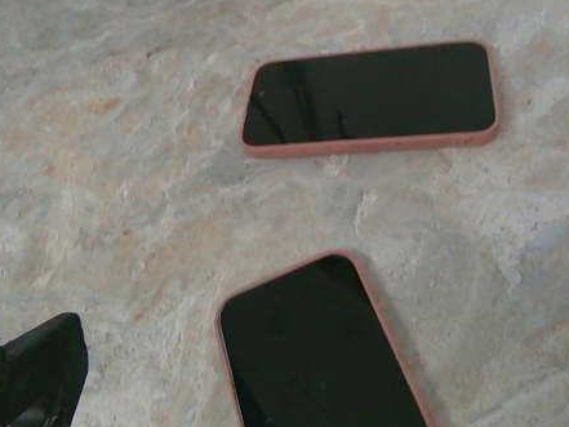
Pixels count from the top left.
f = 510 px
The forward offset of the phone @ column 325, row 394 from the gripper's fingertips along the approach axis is 3.0 in.
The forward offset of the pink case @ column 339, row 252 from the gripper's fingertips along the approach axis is 5.1 in.
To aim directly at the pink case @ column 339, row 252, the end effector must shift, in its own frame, down.
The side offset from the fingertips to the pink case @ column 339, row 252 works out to 0.2 in to the right.
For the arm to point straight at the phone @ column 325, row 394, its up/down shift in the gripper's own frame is 4.3 in down.
